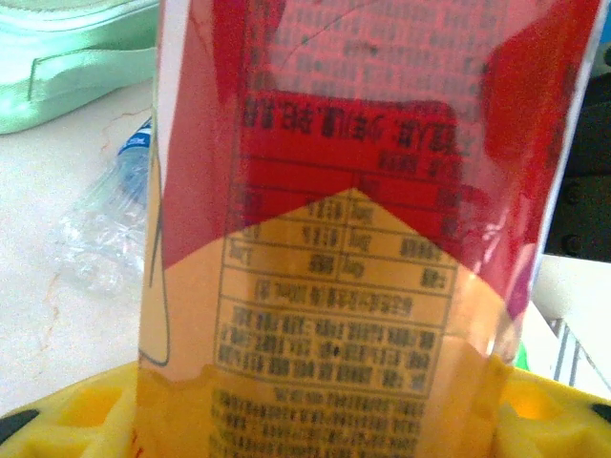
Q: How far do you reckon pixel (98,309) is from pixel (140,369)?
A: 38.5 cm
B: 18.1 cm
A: B
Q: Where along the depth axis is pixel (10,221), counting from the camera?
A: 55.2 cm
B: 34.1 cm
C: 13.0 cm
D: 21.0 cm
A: D
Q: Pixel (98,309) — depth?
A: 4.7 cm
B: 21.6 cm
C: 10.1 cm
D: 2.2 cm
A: B
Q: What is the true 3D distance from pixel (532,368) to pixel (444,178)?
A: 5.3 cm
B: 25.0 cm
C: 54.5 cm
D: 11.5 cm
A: C
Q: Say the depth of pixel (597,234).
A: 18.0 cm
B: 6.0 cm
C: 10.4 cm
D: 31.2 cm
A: C
